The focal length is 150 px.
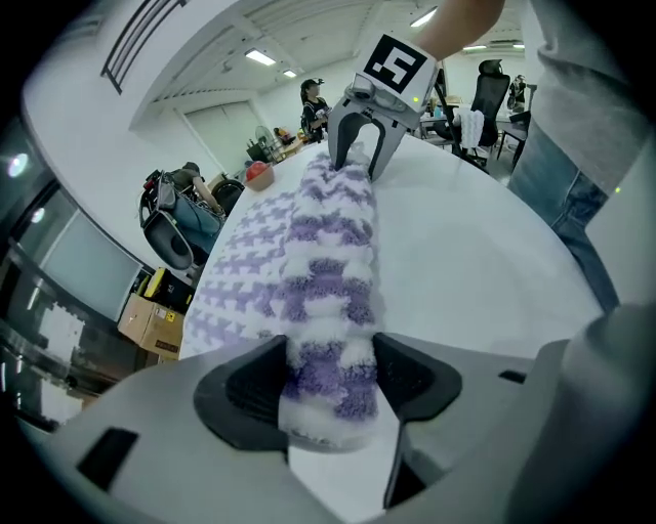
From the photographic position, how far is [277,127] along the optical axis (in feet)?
16.426

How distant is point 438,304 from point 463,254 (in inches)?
2.40

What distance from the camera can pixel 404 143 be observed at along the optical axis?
1.030 feet

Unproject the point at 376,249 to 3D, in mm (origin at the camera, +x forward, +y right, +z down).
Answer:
(163, 49, -11)

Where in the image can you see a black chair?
(169, 230)

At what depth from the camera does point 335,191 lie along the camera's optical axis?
0.185 metres

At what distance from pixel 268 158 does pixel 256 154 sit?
14.29 inches

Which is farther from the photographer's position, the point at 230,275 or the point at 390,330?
the point at 230,275

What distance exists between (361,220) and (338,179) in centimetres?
8.6

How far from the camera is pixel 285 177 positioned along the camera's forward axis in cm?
42.9

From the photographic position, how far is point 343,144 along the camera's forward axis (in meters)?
0.202

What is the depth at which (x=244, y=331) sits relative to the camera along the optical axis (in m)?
0.159

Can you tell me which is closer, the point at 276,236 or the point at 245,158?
the point at 276,236

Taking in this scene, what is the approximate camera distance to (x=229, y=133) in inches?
119.05

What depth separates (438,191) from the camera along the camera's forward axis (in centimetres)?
18.3

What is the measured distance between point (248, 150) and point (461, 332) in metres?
5.255

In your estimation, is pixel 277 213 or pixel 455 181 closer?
pixel 455 181

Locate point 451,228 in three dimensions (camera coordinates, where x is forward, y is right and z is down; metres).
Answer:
(0.145, 0.133, -0.034)

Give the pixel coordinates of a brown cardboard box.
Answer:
(152, 319)
